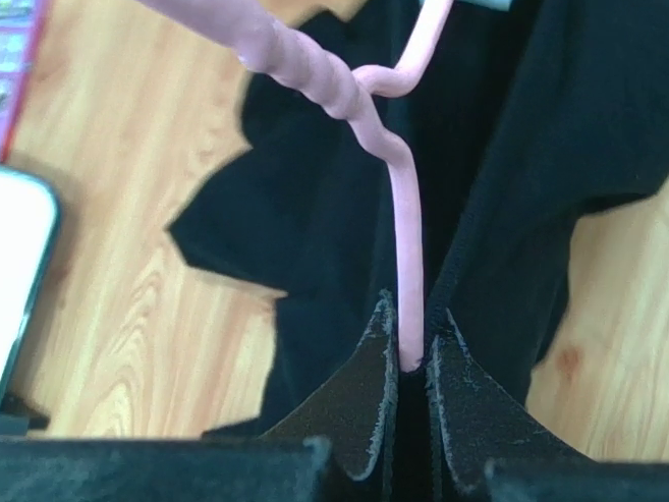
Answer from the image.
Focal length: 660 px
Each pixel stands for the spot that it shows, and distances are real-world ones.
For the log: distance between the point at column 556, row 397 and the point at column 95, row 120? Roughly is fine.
15 inches.

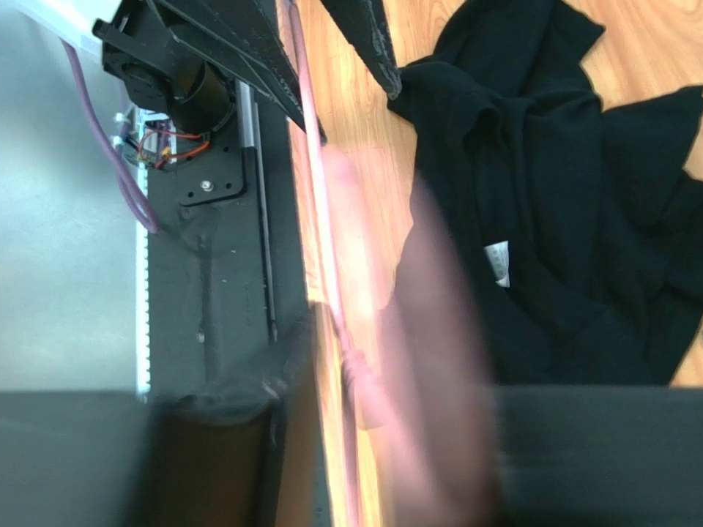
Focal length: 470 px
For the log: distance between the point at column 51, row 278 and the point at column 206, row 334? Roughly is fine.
8 inches.

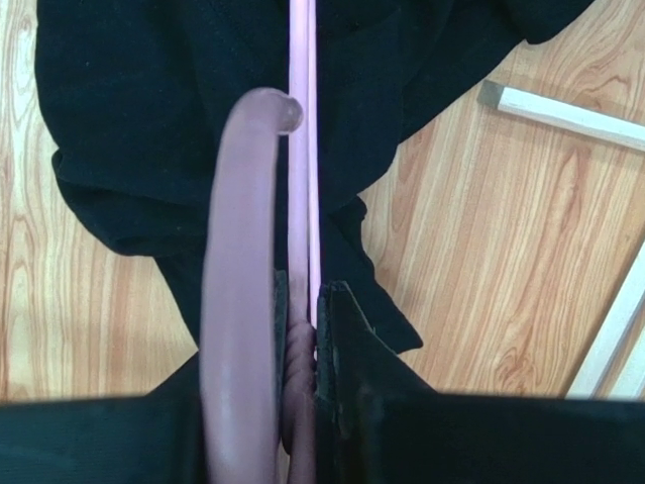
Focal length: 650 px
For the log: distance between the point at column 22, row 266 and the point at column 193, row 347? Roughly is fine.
4 inches.

